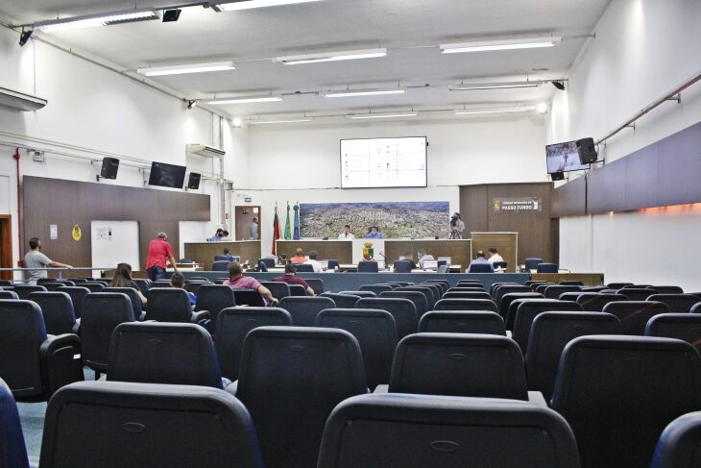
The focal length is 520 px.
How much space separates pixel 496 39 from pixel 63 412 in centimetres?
1262

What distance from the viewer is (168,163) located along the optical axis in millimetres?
15453

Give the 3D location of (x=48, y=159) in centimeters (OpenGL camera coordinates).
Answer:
(-663, 164, -1149)

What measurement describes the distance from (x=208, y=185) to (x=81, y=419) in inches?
699

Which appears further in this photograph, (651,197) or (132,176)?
(132,176)

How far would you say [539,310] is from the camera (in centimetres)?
341

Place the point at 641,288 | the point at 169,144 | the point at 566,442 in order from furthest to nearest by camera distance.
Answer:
the point at 169,144, the point at 641,288, the point at 566,442

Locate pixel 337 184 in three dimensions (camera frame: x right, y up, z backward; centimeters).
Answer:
(-50, 193, -2020)

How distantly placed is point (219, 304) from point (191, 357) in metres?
3.14

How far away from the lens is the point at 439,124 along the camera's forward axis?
19.7 m

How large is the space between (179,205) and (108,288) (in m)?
11.6

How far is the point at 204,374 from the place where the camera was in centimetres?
199

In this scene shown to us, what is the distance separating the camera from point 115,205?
1346 centimetres

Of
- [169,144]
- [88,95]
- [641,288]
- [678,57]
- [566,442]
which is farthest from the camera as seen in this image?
[169,144]

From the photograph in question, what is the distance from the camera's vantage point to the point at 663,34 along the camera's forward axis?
765 centimetres

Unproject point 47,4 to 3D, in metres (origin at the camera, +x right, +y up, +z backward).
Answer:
(-5.59, 4.23, -9.66)

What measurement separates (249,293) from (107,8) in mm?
7650

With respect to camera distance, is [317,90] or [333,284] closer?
[333,284]

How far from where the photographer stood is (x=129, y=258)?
14.0 metres

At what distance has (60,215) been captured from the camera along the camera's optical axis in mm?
11688

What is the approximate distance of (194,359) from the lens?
203cm

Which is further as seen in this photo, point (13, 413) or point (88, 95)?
point (88, 95)

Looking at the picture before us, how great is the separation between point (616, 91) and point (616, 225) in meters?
2.58
